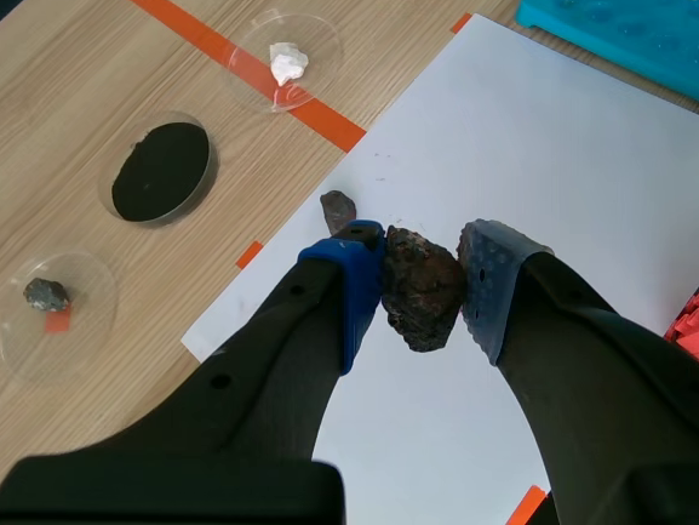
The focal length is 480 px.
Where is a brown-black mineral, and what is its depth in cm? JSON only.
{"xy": [423, 292], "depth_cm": 13.9}
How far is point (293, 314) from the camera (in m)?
0.093
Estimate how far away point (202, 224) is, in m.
0.321
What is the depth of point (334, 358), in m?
0.117
